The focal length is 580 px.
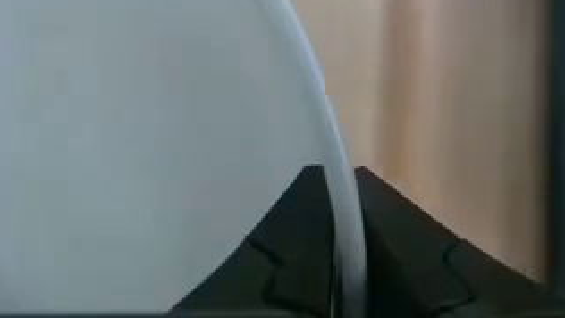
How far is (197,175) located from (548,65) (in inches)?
5.08

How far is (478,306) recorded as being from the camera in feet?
0.200

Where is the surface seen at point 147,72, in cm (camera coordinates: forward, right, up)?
(13.4, -3.1, 2.0)

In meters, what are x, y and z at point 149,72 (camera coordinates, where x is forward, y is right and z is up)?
(0.134, -0.031, 0.020)

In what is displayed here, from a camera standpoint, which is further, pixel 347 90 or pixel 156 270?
pixel 347 90

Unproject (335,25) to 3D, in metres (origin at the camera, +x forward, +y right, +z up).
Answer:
(0.213, 0.020, 0.050)

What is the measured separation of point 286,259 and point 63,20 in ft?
0.310

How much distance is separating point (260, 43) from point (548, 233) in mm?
128

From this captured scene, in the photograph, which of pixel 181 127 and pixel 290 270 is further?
pixel 181 127

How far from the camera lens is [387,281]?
0.253 ft

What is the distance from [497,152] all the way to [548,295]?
5.61 inches

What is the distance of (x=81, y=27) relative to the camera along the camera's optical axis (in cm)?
13.5

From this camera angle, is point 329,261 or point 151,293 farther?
point 151,293

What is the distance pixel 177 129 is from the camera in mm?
135

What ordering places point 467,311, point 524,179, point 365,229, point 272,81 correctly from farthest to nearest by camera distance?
point 524,179 → point 272,81 → point 365,229 → point 467,311

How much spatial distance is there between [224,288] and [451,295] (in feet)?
0.080

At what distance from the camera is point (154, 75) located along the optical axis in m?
0.133

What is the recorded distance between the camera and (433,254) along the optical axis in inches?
2.86

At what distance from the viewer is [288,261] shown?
0.230 ft

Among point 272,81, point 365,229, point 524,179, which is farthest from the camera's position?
point 524,179

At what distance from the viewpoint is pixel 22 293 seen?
0.504 ft

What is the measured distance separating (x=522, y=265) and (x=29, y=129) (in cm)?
15.9

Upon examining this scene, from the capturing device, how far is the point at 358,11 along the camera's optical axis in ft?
0.689
